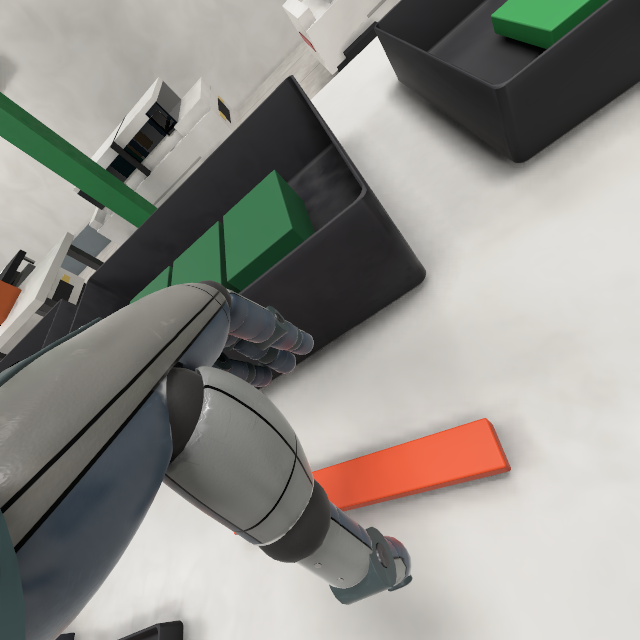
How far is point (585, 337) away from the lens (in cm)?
25.5

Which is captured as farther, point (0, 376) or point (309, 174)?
point (309, 174)

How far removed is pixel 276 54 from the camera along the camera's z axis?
4032 mm

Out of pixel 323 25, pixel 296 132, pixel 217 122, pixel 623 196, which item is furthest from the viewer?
pixel 217 122

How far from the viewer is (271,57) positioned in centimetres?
404.2

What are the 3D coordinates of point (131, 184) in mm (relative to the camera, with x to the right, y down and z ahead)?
(-1710, -1229, 3179)

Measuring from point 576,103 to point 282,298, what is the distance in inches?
12.76

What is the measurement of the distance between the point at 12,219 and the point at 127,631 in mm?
6049

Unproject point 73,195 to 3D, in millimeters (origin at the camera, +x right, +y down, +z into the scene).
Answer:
(-3264, -1649, 4641)

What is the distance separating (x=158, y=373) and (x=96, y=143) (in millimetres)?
5439

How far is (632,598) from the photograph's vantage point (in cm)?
18.7

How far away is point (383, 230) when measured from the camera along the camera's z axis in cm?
30.3

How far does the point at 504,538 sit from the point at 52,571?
0.265 m

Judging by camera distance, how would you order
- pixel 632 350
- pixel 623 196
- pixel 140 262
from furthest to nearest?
pixel 140 262 > pixel 623 196 > pixel 632 350

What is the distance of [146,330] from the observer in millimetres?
82

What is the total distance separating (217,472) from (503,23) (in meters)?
0.597

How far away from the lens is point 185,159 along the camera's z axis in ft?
10.105

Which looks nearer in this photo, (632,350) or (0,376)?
(0,376)

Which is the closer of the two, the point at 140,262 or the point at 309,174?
the point at 309,174

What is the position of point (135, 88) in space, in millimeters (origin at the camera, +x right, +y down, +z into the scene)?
(-2093, -2626, 3975)

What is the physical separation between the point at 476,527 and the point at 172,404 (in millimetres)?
252

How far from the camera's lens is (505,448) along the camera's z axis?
0.253 meters

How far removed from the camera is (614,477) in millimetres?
213
